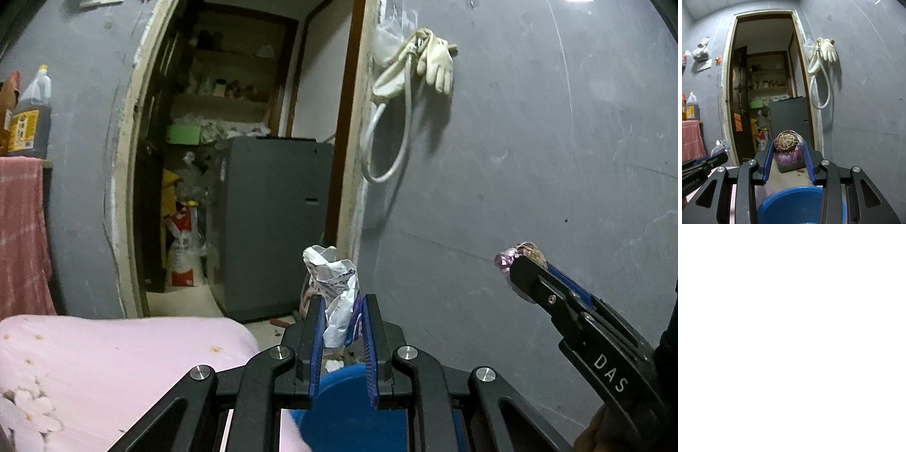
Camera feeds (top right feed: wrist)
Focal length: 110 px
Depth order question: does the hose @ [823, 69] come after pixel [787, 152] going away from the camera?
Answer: yes
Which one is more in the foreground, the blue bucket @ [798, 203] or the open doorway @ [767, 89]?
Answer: the blue bucket
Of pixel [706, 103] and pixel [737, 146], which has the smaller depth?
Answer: pixel [706, 103]
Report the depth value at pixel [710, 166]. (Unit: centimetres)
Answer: 9.2 cm
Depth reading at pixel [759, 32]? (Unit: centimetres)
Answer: 131.8 cm
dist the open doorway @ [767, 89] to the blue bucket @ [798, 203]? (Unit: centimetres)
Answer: 198.4 cm
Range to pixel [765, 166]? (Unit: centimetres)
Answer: 7.4 cm
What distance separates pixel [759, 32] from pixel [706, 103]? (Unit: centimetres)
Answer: 143.2 cm
